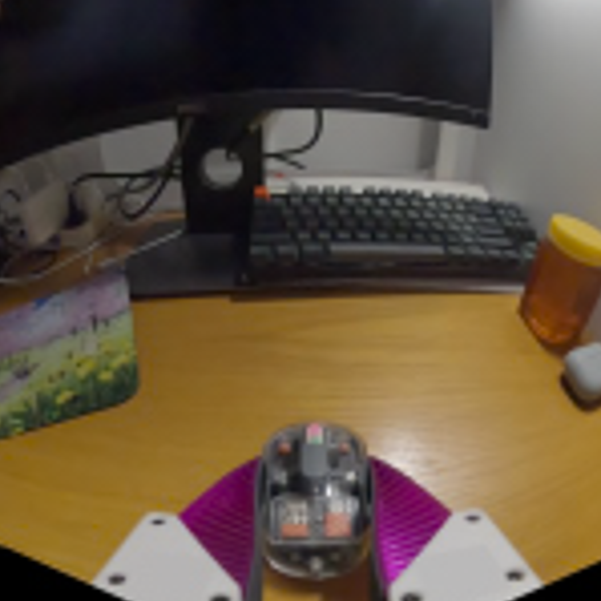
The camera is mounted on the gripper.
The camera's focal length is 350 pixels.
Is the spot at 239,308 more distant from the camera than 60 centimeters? No.
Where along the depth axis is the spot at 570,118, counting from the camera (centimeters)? 27.9 centimeters.
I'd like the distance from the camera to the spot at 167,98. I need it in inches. 10.4 inches.
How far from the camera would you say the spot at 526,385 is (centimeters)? 25.0 centimeters.
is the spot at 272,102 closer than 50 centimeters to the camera Yes.
